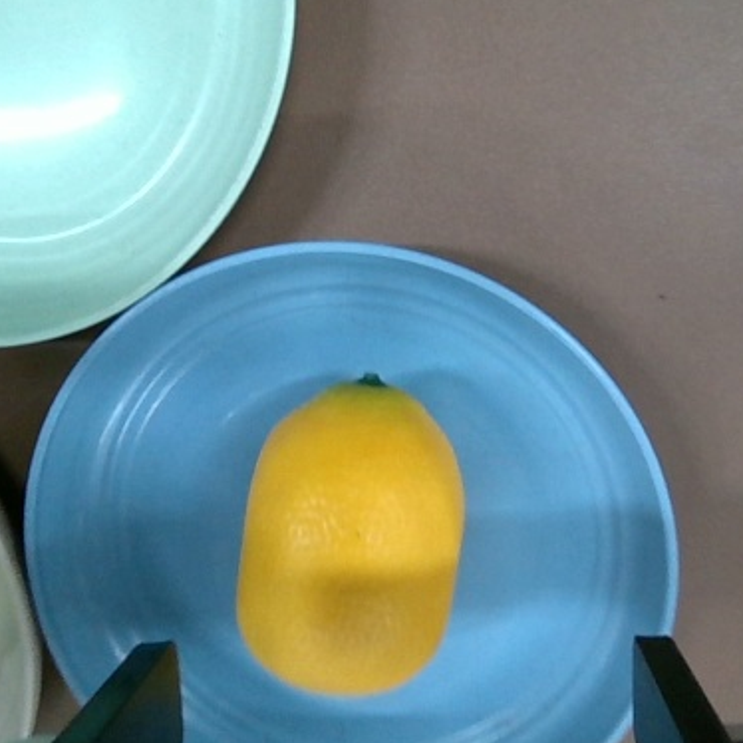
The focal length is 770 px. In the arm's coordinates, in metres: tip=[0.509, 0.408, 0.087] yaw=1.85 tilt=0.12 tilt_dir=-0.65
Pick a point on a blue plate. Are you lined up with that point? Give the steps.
Blue plate: pixel (573, 491)
Spot straight below the gripper: (425, 588)
Gap right in the image ≈ 0.039 m
Gap up in the image ≈ 0.010 m
Image right, in the arm's axes = (cos(yaw), sin(yaw)) = (cos(1.85), sin(1.85)) = (-0.276, 0.961)
Image up, in the arm's axes = (-sin(yaw), cos(yaw)) = (-0.961, -0.276)
Move = gap right × image right + gap up × image up = 0.039 × (-0.276, 0.961) + 0.010 × (-0.961, -0.276) = (-0.020, 0.035) m
New position = tip + move = (0.509, 0.408) + (-0.020, 0.035) = (0.489, 0.443) m
Length of the move = √((-0.020)² + 0.035²) = 0.040 m
Lined up (within 0.02 m)? 0.040 ≥ 0.02, so no
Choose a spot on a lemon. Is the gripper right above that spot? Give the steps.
Lemon: pixel (350, 537)
Spot straight below the gripper: (425, 588)
Gap right in the image ≈ -0.017 m
Gap up in the image ≈ 0.015 m
Image right, in the arm's axes = (cos(yaw), sin(yaw)) = (cos(1.85), sin(1.85)) = (-0.276, 0.961)
Image up, in the arm's axes = (-sin(yaw), cos(yaw)) = (-0.961, -0.276)
Move = gap right × image right + gap up × image up = -0.017 × (-0.276, 0.961) + 0.015 × (-0.961, -0.276) = (-0.010, -0.020) m
New position = tip + move = (0.509, 0.408) + (-0.010, -0.020) = (0.499, 0.388) m
Length of the move = √((-0.010)² + (-0.020)²) = 0.022 m
Lined up (within 0.02 m)? 0.022 ≥ 0.02, so no
